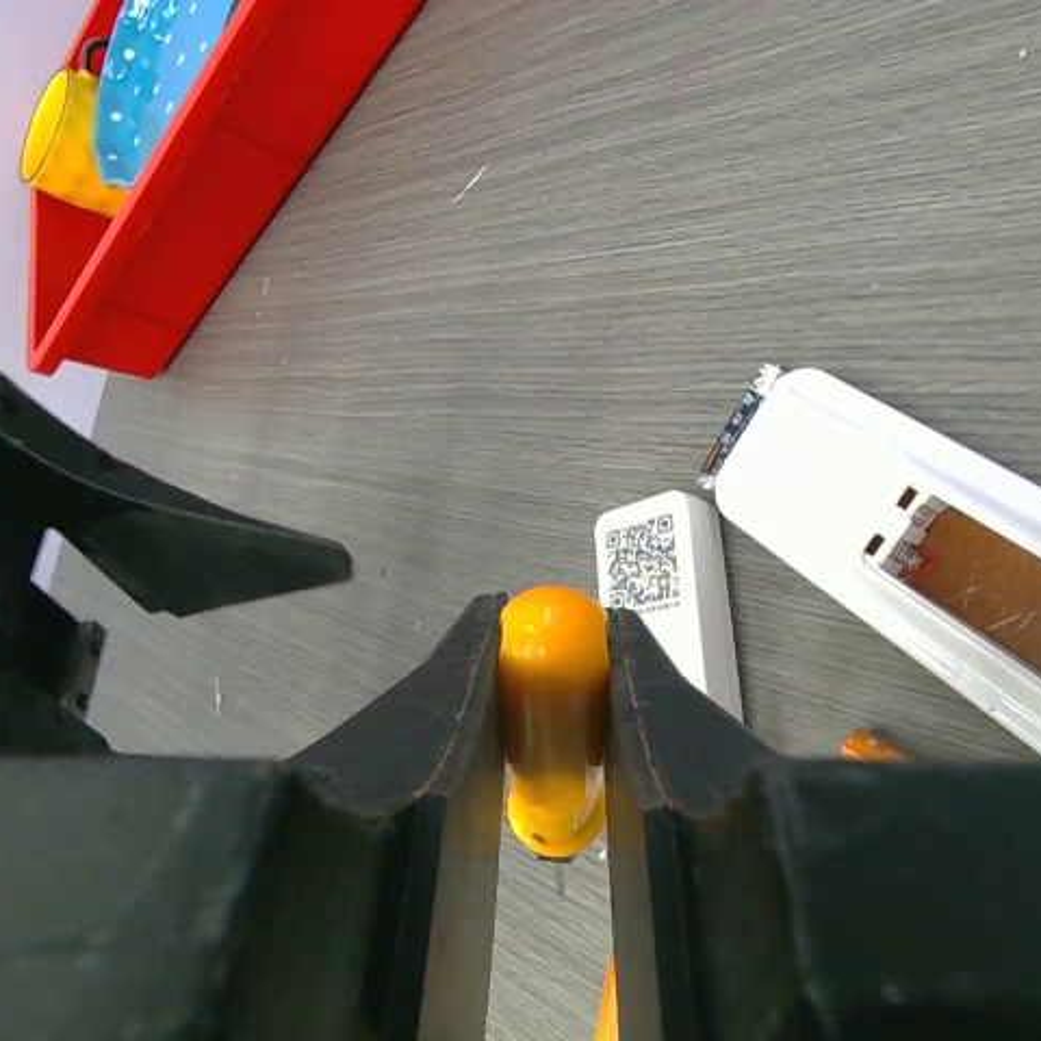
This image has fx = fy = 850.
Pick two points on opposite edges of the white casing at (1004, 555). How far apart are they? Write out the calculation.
True size ≈ 4.8 cm
Edge pixels: (940, 678), (1040, 488)
Size in the image = √((1040 - 940)² + (678 - 488)²) = 215 px
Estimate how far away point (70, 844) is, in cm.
3.2
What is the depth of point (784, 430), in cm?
23.2
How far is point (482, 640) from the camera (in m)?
0.121
